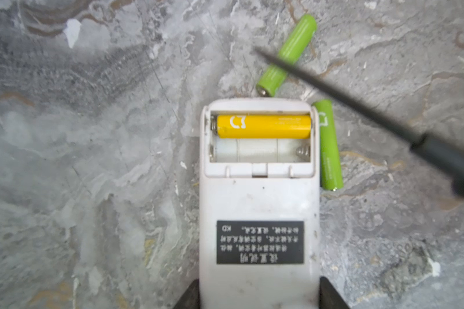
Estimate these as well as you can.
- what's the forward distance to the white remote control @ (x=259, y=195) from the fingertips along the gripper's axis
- ~10 mm
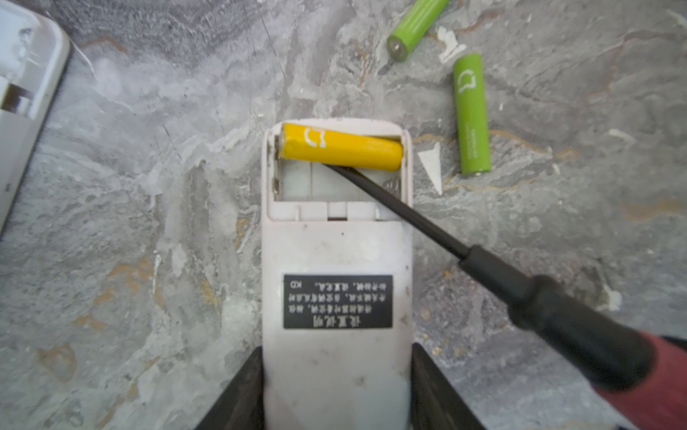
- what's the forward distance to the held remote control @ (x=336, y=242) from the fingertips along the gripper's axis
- ~8 mm
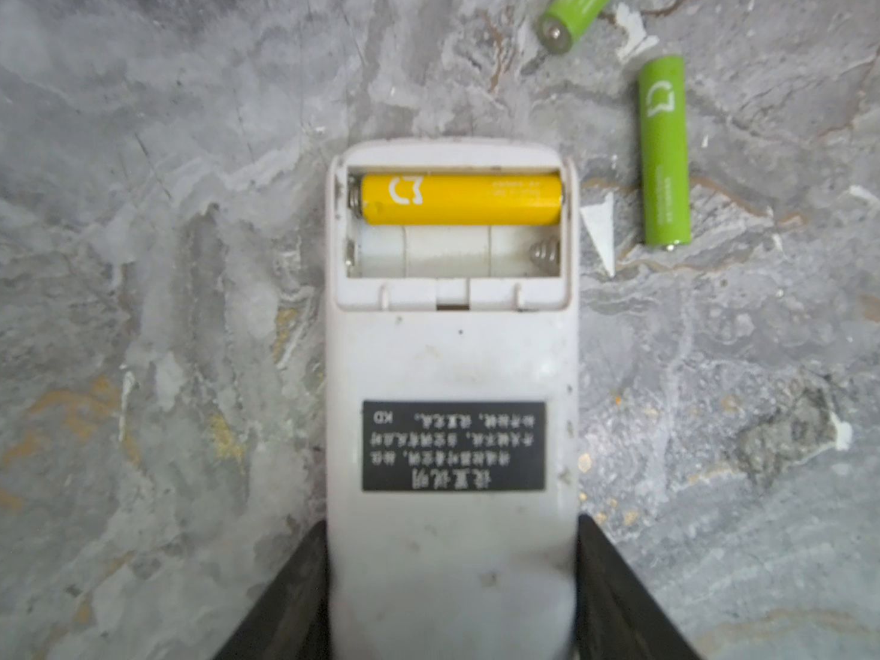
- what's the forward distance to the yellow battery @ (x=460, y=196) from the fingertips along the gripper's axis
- ~24 mm
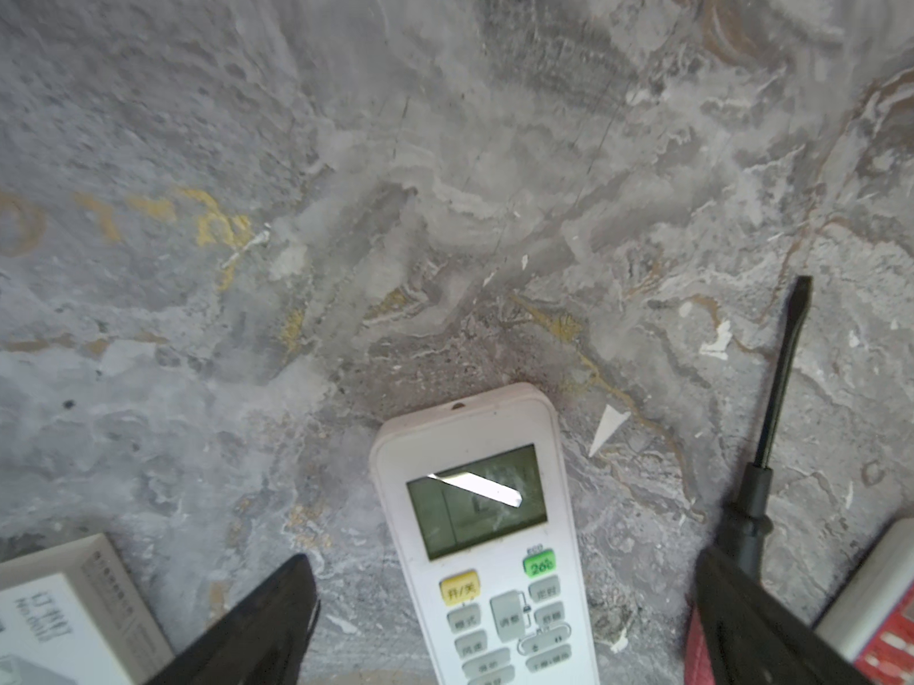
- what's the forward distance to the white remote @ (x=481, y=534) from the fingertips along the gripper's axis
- ~21 mm
